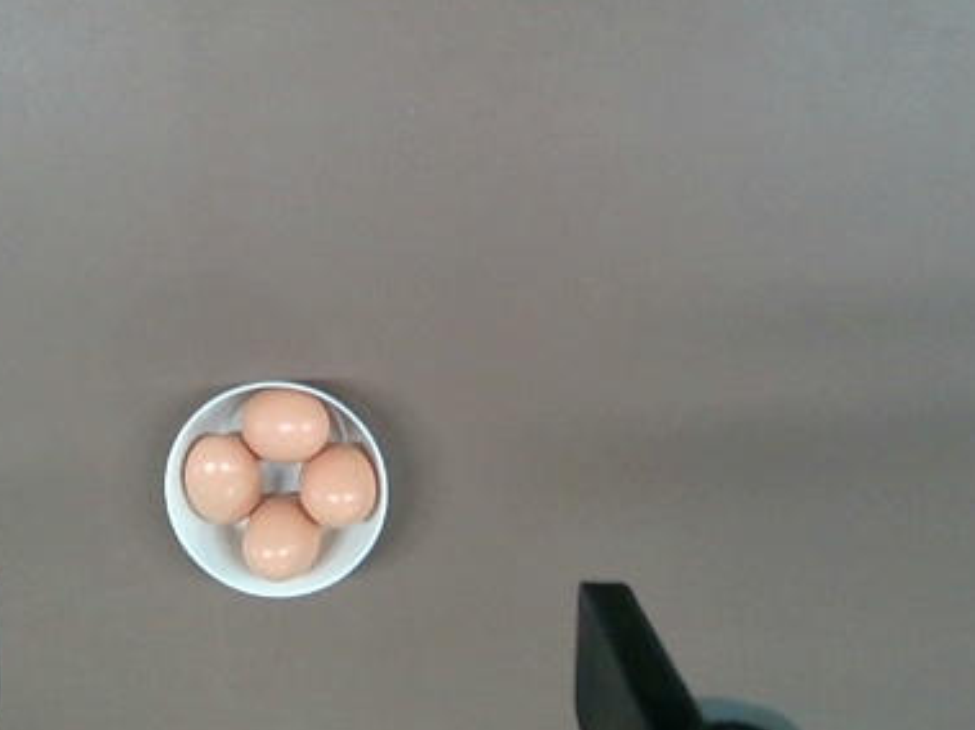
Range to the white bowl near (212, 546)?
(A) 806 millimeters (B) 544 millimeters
(B)

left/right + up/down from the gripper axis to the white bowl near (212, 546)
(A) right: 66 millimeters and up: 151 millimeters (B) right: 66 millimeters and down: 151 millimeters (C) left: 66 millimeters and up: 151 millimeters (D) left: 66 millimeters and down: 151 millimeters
(D)

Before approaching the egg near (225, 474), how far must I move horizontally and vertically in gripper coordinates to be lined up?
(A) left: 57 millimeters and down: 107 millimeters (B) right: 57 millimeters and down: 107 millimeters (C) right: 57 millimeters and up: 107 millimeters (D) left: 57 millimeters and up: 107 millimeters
(A)

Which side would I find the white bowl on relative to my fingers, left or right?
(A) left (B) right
(A)

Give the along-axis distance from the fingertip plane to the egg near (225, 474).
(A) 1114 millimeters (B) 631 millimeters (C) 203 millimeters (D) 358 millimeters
(D)

